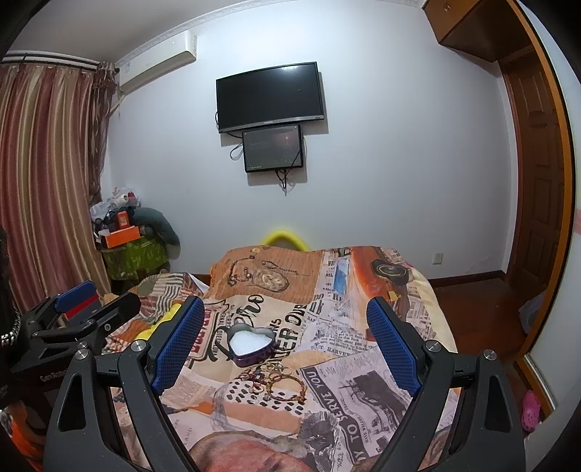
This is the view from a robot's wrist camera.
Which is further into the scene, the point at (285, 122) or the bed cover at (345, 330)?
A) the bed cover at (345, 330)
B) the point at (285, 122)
B)
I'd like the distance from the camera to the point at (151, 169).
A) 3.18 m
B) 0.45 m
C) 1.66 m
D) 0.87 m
C)
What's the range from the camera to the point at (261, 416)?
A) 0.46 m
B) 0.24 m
B)
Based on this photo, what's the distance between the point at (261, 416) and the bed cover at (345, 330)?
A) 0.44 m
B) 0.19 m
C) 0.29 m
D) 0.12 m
C)
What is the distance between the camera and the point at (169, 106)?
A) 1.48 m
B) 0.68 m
A)
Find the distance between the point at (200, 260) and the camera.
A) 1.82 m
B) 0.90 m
A)
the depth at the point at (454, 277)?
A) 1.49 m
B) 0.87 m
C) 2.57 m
A)
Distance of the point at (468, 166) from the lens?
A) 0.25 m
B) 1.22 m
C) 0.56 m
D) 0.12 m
B)
